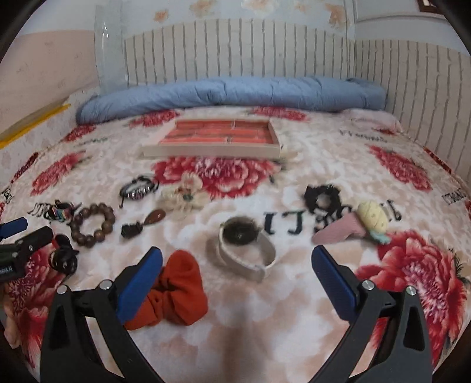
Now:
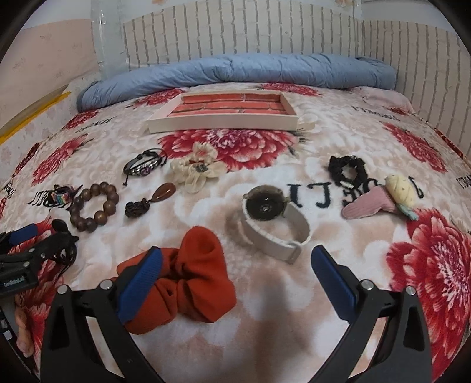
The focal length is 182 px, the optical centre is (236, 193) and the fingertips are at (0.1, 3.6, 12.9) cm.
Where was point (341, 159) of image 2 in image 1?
[317, 188]
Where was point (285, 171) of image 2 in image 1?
[263, 200]
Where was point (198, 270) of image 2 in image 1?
[179, 284]
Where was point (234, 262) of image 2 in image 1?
[210, 279]
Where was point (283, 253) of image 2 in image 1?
[251, 274]
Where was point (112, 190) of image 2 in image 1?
[109, 211]
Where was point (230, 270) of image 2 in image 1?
[206, 285]
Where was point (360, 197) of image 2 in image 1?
[331, 223]
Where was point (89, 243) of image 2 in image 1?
[88, 257]
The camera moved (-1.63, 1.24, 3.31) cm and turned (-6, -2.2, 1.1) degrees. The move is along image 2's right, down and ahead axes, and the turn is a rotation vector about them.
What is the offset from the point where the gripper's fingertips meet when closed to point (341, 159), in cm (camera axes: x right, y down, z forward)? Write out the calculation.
Match in image 1: (317, 188)
Lens distortion: too large to triangulate
Estimated depth ≈ 24.9 cm
Right of the camera ≈ 16.7 cm
Down from the camera ≈ -5.4 cm
From the fingertips = (right, down, depth) - fingertips = (16.7, -5.4, 24.9) - (0.1, 3.6, 12.9) = (16.6, -9.0, 12.0) cm
Would the fingertips close on that exact spot? no
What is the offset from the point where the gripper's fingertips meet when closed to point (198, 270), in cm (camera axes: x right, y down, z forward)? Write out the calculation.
Match in image 1: (179, 284)
Lens distortion: too large to triangulate
Estimated depth ≈ 10.7 cm
Right of the camera ≈ -2.4 cm
Down from the camera ≈ 4.9 cm
From the fingertips = (right, down, depth) - fingertips = (-2.4, 4.9, 10.7) - (0.1, 3.6, 12.9) = (-2.5, 1.3, -2.2) cm
Would the fingertips close on that exact spot? maybe
